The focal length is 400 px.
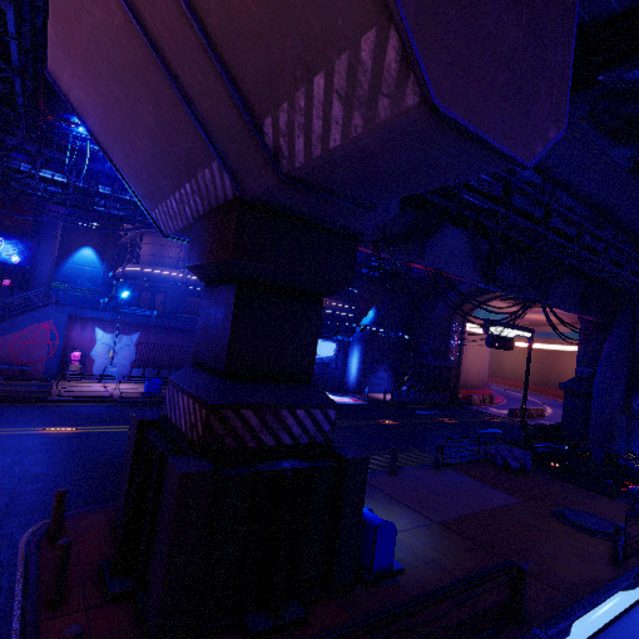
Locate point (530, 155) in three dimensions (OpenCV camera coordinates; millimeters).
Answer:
(2450, -1904, 4569)

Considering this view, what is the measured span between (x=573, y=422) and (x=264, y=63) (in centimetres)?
3112

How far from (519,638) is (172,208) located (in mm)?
11771

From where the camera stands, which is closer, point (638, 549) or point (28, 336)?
point (638, 549)

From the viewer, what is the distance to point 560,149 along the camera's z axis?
13932 millimetres

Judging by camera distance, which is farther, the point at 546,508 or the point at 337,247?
the point at 546,508

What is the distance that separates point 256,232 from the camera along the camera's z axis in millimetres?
7551

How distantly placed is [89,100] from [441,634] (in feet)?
44.3

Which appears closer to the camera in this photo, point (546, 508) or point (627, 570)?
point (627, 570)

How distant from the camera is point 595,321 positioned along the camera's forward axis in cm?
2777

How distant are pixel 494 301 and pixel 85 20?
40.9 metres

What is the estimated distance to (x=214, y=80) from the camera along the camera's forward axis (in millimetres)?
5693

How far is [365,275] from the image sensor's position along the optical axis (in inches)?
1357

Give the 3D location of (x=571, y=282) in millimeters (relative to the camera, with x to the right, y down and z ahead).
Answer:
(14612, -2174, 23007)

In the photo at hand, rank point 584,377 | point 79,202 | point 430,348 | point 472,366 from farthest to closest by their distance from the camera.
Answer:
point 472,366, point 430,348, point 584,377, point 79,202

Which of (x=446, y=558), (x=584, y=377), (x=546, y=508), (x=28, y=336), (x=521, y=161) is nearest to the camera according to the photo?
(x=521, y=161)

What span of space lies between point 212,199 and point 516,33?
590 centimetres

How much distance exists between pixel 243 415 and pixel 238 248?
3114 mm

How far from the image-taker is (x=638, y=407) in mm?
23522

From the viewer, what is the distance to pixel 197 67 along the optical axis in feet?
18.9

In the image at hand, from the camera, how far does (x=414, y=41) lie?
3.42 m

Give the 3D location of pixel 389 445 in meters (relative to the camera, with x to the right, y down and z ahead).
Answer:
(3.64, 6.54, 21.15)

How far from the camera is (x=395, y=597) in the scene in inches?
331
